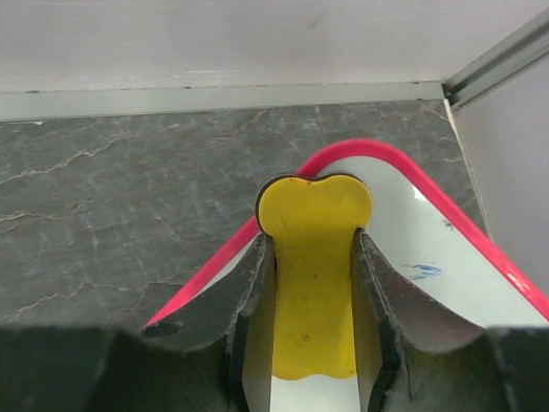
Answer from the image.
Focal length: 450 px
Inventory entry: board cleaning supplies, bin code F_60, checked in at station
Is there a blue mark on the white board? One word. Yes
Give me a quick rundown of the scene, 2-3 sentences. A dark two-jaw gripper has a yellow, bone-shaped piece between its jaws, over a white board with a pinkish-red rim. The board has a small blue smudge and lies on a grey marble-look surface. Pale walls or panels meet in a corner behind it.
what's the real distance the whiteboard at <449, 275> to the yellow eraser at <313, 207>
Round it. 5 cm
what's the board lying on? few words Grey marble-look surface
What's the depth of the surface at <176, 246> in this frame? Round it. 33 cm
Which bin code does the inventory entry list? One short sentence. The bin code listed is F_60.
